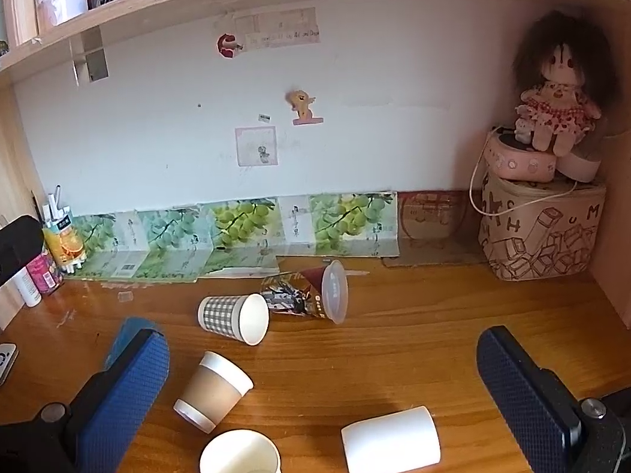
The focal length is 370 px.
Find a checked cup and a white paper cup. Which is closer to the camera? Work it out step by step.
Checked cup: pixel (234, 319), depth ≈ 46.7 cm
White paper cup: pixel (244, 463), depth ≈ 31.2 cm
Depths: 31.2 < 46.7
Closer: white paper cup
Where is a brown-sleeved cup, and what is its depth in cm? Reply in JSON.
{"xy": [213, 391], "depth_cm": 36.8}
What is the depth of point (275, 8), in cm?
49.7
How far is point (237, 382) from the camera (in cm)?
38.4
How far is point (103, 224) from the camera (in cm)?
71.6
